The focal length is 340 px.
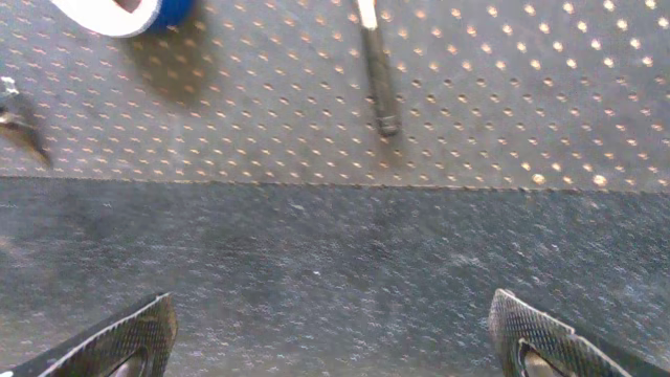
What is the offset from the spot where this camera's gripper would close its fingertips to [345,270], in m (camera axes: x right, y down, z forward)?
(0.009, 0.030, 0.163)

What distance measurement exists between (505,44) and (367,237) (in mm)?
182

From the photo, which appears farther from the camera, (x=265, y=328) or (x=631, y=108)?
(x=631, y=108)

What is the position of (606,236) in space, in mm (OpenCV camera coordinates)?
(215, 35, 267)

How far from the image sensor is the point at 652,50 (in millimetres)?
244

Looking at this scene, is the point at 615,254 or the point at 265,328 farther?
the point at 615,254

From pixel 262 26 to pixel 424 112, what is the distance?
0.15m

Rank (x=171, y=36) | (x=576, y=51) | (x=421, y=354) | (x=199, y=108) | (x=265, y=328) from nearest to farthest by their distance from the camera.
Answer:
1. (x=421, y=354)
2. (x=265, y=328)
3. (x=576, y=51)
4. (x=171, y=36)
5. (x=199, y=108)

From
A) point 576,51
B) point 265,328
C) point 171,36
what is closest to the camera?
point 265,328

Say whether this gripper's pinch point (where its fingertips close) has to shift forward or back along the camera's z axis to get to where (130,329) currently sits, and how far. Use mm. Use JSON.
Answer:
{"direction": "back", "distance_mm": 24}

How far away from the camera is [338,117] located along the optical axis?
0.31 m

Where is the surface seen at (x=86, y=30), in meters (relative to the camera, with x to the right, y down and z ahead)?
(-0.221, -0.144, 0.304)

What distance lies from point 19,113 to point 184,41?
0.23m

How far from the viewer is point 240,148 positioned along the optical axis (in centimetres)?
34.4

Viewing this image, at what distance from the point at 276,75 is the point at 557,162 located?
10.12 inches

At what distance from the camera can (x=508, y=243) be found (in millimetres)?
270

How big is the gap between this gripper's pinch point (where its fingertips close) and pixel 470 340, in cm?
15.3

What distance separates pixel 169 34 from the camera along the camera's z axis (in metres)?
0.29

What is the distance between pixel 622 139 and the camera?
0.918 ft

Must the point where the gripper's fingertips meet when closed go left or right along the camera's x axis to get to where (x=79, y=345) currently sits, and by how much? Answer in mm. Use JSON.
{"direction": "left", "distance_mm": 51}

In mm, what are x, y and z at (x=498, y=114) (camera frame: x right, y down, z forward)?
(138, -64, 285)

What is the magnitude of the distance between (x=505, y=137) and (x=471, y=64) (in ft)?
0.23

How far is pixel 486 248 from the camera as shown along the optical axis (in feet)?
0.88

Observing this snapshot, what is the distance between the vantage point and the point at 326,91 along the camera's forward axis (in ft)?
0.98

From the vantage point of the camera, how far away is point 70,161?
39.3cm

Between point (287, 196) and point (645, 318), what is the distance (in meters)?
0.28
